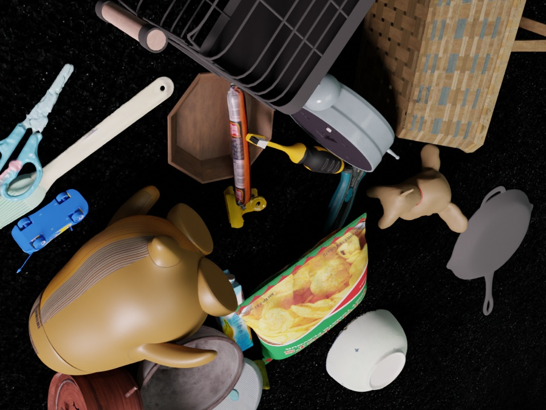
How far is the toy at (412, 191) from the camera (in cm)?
77.9
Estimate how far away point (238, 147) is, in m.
0.58
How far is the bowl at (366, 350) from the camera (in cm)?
95.9
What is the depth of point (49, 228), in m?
0.54
